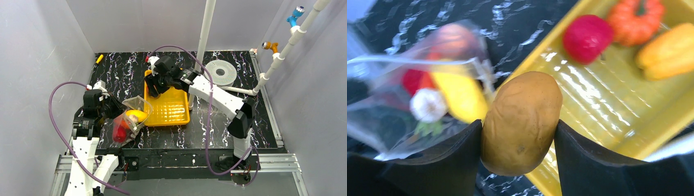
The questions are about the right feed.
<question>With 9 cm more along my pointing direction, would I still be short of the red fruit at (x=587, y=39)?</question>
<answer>Yes.</answer>
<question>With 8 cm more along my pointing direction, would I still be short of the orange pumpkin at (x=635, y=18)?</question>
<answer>Yes.</answer>
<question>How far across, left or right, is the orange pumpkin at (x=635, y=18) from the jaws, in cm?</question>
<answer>right 18.6</answer>
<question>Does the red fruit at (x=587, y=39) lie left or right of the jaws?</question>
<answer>right</answer>
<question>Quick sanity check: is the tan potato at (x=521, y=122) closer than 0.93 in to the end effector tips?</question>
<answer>No.</answer>
